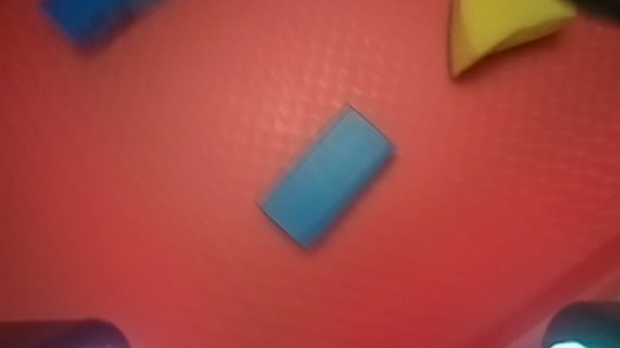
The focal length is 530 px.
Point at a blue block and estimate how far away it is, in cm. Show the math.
Position in the image: (324, 177)
Edge pixels: (282, 229), (375, 127)
Size in pixels = √((375 - 282)² + (229 - 127)²) = 138 px
Actual size ≈ 6.1 cm
Depth = focal length × actual size / size in pixels = 530 × 6.1 / 138 = 23.4 cm
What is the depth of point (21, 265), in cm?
25.0
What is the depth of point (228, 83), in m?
0.26
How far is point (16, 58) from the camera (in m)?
0.26
